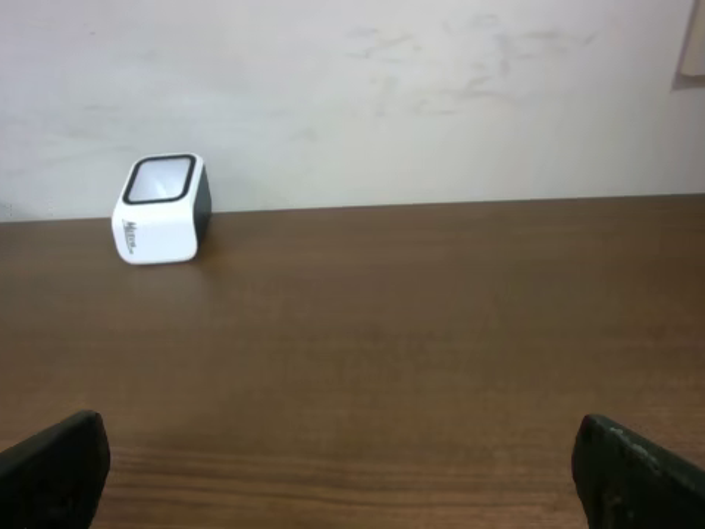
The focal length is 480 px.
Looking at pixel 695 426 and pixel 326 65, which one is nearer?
pixel 695 426

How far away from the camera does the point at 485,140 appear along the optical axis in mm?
586

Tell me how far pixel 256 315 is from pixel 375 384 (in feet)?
0.463

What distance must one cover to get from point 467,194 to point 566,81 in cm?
16.9

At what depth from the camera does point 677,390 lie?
12.88 inches

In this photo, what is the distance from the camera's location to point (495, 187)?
2.019 ft

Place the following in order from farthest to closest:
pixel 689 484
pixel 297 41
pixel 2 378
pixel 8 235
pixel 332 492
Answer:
pixel 8 235, pixel 297 41, pixel 2 378, pixel 332 492, pixel 689 484

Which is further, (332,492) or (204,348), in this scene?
(204,348)

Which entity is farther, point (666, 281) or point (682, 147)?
point (682, 147)

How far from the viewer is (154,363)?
38.2 centimetres

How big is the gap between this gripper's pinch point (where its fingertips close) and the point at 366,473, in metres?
0.209

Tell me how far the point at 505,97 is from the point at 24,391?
56.1 cm

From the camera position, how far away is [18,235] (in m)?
0.624

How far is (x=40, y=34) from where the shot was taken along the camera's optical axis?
54.4 cm

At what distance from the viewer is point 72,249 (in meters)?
0.581

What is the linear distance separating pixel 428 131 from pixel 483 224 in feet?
0.432

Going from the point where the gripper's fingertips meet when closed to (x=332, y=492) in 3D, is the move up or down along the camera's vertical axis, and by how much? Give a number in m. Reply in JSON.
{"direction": "down", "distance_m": 0.097}

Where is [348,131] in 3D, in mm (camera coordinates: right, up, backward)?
(-5, 164, -588)

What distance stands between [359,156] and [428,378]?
13.27 inches

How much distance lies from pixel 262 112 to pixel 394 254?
24.3cm

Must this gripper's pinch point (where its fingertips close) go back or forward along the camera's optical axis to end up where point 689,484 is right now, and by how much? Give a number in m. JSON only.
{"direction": "back", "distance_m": 0.028}

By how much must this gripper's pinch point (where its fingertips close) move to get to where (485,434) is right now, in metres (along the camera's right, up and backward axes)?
(0.087, -0.073, -0.210)

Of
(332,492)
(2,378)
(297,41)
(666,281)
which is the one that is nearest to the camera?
(332,492)

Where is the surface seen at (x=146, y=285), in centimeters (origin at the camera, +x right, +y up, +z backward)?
(-21.6, -2.2, -49.1)

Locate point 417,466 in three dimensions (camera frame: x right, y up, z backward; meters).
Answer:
(0.039, -0.121, -0.287)

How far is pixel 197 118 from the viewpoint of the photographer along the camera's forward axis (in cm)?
58.7

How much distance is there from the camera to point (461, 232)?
0.552 m
